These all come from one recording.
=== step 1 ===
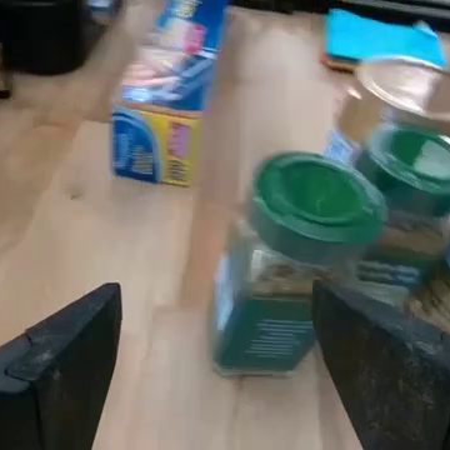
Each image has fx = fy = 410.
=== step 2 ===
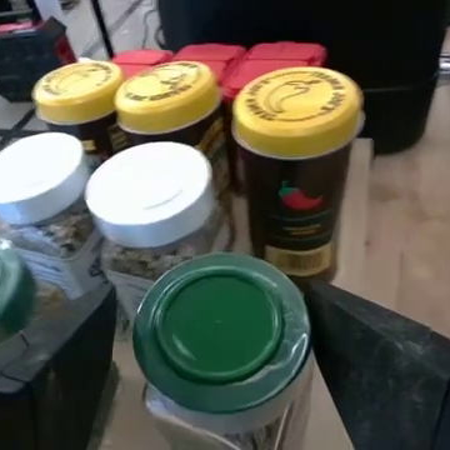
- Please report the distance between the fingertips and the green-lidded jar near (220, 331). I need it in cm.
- 1.7 cm
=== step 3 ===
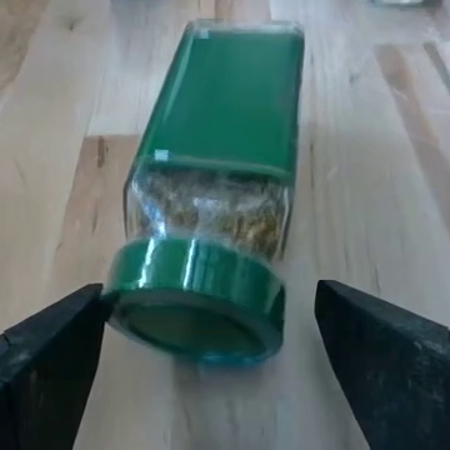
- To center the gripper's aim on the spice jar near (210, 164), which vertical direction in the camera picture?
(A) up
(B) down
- (A)
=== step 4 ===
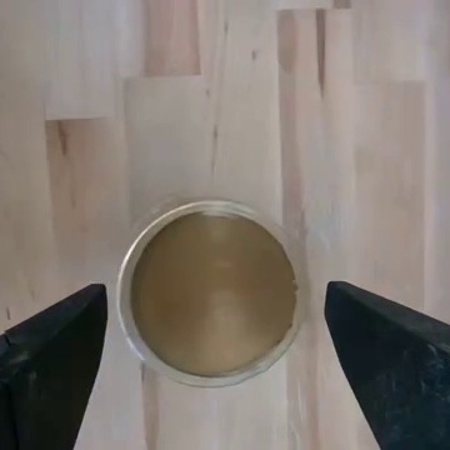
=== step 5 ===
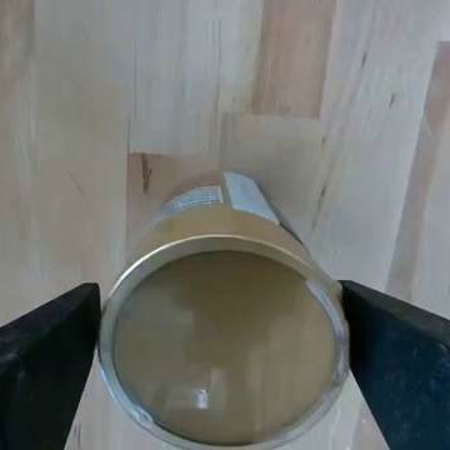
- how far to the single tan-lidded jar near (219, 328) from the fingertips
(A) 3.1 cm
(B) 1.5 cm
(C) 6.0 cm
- (B)
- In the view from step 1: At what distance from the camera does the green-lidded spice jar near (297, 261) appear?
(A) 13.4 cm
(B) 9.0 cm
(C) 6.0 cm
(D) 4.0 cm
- (A)
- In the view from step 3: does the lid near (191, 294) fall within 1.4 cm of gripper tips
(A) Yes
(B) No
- (B)
